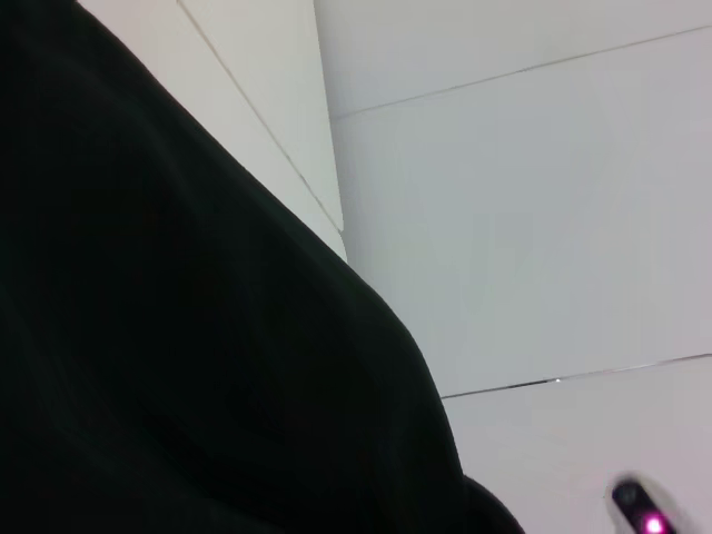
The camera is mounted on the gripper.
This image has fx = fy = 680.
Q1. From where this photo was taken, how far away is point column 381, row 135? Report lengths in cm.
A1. It's about 73.8 cm away.

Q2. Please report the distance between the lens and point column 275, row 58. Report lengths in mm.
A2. It's roughly 574 mm from the lens.

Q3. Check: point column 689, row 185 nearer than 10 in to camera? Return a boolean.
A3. False

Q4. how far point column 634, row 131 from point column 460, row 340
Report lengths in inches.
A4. Roughly 10.7 in in a straight line.

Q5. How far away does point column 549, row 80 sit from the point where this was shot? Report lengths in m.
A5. The depth is 0.709 m.

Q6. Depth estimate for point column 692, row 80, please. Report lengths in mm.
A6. Point column 692, row 80 sits about 680 mm away.

